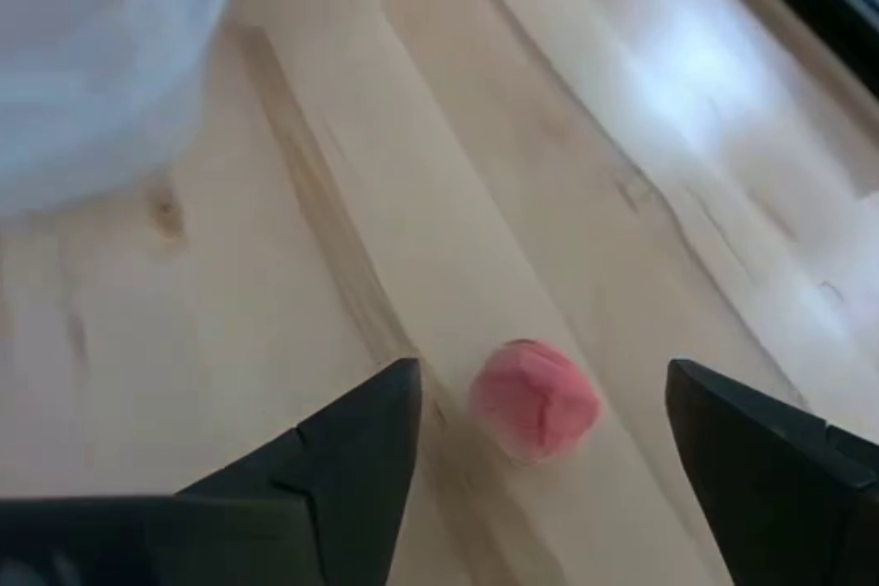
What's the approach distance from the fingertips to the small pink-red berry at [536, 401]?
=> 0.3 inches
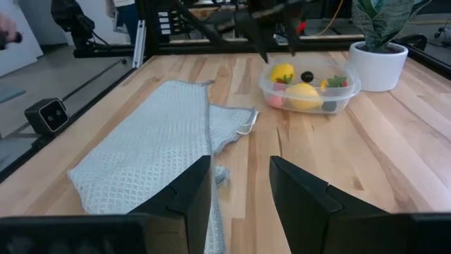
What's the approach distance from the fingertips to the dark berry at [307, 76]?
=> 14.8 inches
